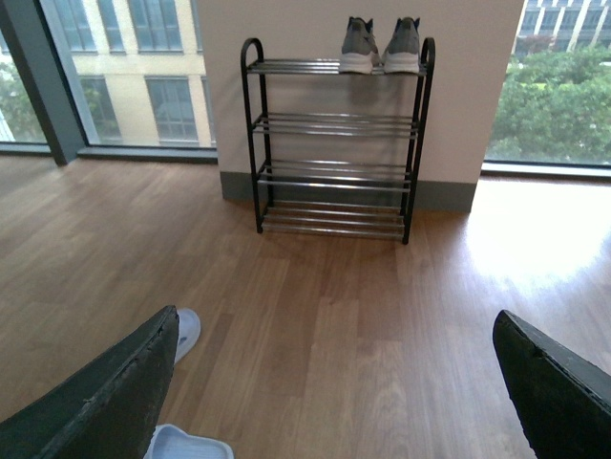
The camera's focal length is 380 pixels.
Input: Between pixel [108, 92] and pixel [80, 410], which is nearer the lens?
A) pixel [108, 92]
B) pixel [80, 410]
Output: B
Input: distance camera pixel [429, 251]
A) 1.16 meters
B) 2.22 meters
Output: A
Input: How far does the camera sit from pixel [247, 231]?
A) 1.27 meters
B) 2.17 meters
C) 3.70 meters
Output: A
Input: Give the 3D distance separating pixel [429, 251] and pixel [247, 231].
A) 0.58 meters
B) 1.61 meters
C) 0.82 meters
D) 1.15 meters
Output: A
